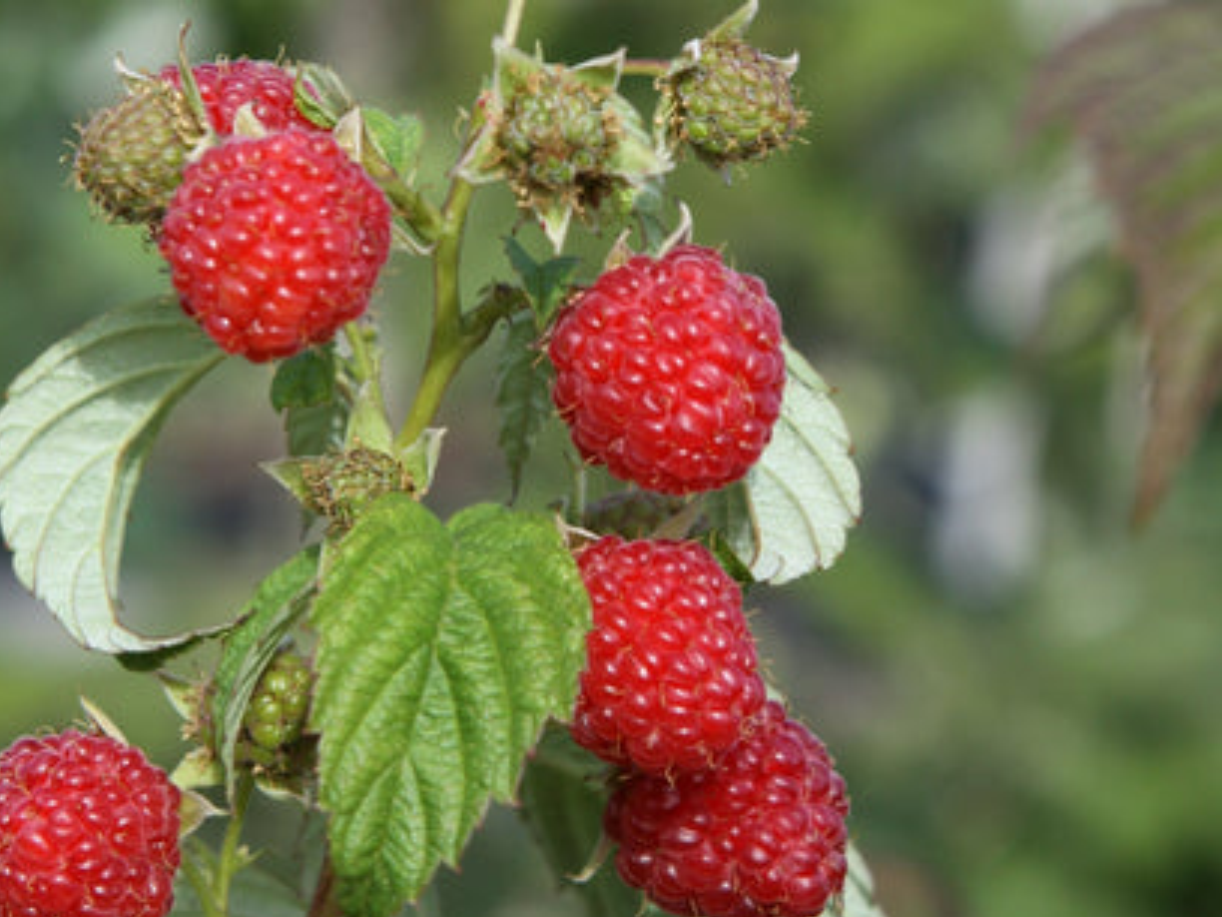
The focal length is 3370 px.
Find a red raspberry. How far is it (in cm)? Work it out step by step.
Position in the image: (669, 370)
Edge pixels: (663, 256), (678, 492)
Apparent span = sqrt((678 - 663)**2 + (492 - 256)**2) = 236 px
Physical span ~ 2.0 cm
Depth = focal length * physical span / apparent span = 3370 * 2.0 / 236 = 28.6 cm
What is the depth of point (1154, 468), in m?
0.416
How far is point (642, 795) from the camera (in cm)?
30.3
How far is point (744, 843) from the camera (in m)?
0.293
